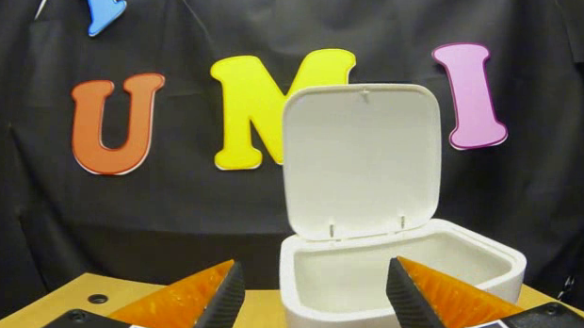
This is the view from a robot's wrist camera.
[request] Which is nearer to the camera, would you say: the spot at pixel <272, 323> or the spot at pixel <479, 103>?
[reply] For the spot at pixel <272, 323> versus the spot at pixel <479, 103>, closer to the camera is the spot at pixel <272, 323>.
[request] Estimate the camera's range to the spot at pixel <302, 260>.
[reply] The estimated depth of the spot at pixel <302, 260> from the camera is 0.314 metres.
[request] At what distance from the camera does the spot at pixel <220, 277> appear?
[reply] The distance between the lens and the spot at pixel <220, 277> is 0.134 metres.
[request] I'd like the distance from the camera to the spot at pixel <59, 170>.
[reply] The spot at pixel <59, 170> appears at a camera distance of 0.625 metres.
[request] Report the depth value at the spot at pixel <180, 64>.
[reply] From where the picture was taken, the spot at pixel <180, 64> is about 0.660 metres away.
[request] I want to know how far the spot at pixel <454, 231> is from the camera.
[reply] From where the picture was taken, the spot at pixel <454, 231> is about 0.287 metres away.
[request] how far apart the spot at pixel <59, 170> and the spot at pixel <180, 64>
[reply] The Euclidean distance from the spot at pixel <59, 170> to the spot at pixel <180, 64> measures 0.460 metres.
